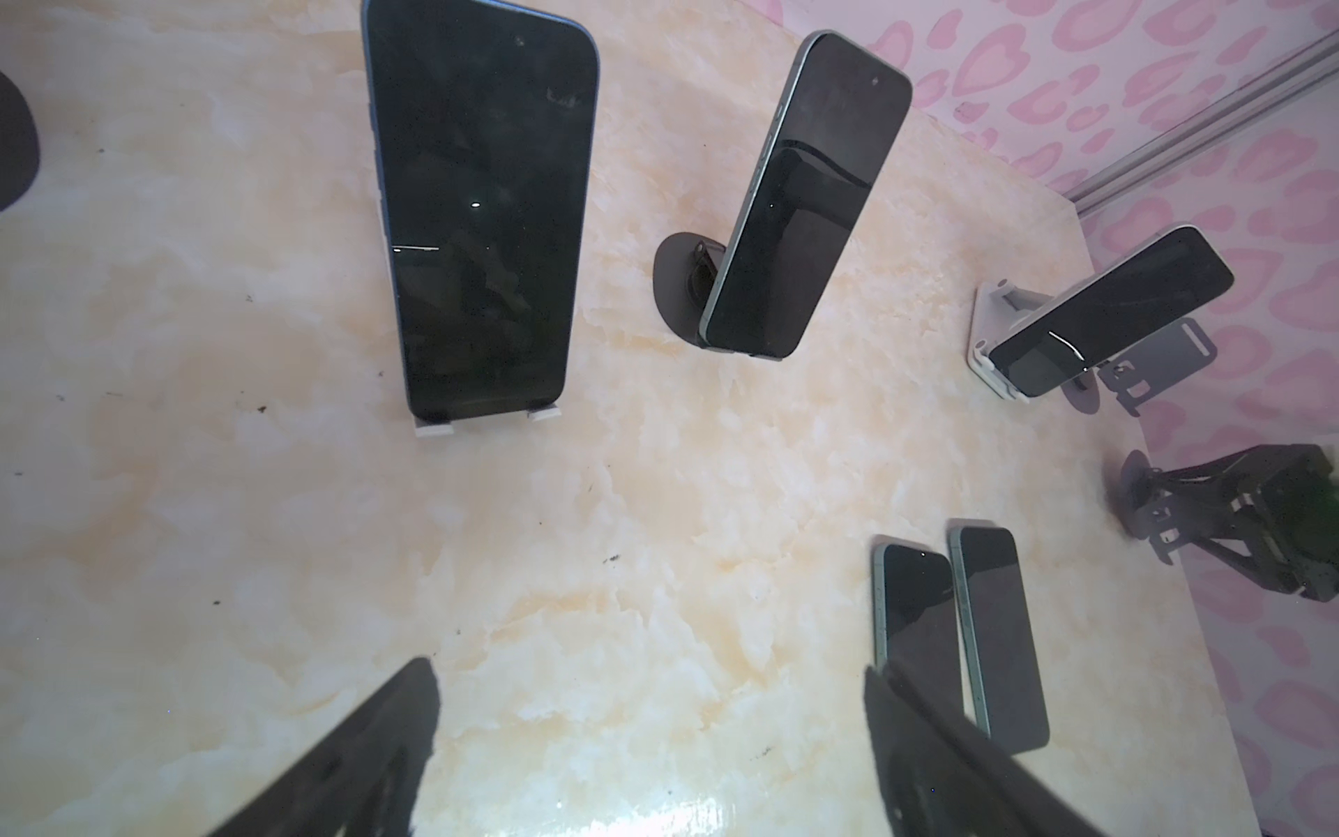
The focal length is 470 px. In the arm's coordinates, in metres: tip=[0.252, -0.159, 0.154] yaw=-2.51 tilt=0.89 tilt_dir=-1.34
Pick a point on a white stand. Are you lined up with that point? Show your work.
White stand: at (435, 430)
Going straight down, the gripper lands at: (509, 636)
Error right in the image ≈ -0.044 m
Error up in the image ≈ 0.082 m
Image right, in the arm's axes = (cos(yaw), sin(yaw)) = (cos(-2.51), sin(-2.51)) = (-0.807, -0.590)
Image up, in the arm's axes = (-sin(yaw), cos(yaw)) = (0.590, -0.807)
Move = error right * image right + error up * image up = -0.044 * (-0.807, -0.590) + 0.082 * (0.590, -0.807) = (0.084, -0.040) m
New position = tip + move = (0.252, -0.159) + (0.084, -0.040) = (0.336, -0.199) m
Distance to move = sqrt(0.084^2 + (-0.040)^2) = 0.093 m
Lined up (within 0.02 m)? 0.093 >= 0.02, so no
